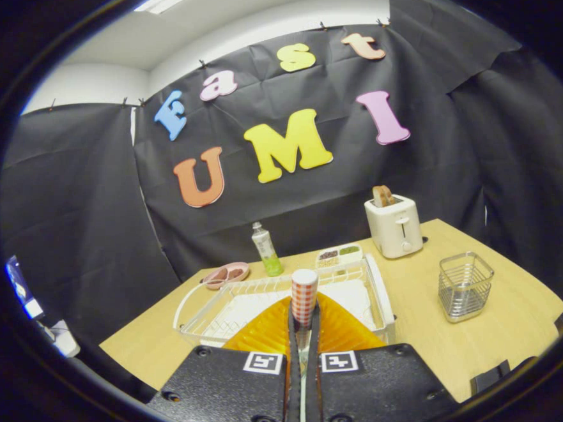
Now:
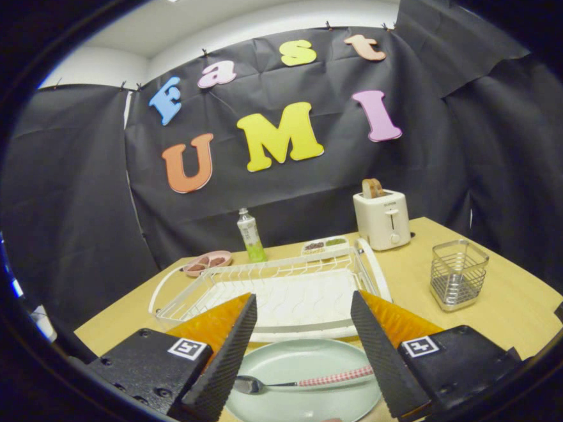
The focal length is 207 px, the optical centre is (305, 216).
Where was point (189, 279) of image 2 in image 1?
[209, 293]
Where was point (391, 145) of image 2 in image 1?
[400, 146]
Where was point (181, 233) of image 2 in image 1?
[199, 246]
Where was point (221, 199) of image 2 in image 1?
[235, 211]
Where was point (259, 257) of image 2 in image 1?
[275, 268]
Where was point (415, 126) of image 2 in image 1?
[423, 125]
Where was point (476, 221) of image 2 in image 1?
[491, 218]
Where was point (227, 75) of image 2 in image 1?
[228, 85]
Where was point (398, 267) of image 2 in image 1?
[409, 276]
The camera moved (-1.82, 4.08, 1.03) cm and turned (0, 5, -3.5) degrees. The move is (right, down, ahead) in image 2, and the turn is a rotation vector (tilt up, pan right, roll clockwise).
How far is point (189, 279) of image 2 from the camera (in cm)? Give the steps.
Same point in image 1: (209, 293)
Lens distortion: too large to triangulate
Depth ≈ 61.4 cm
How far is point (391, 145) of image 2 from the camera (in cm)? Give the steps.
Same point in image 1: (400, 146)
Lens distortion: too large to triangulate
Depth ≈ 81.6 cm
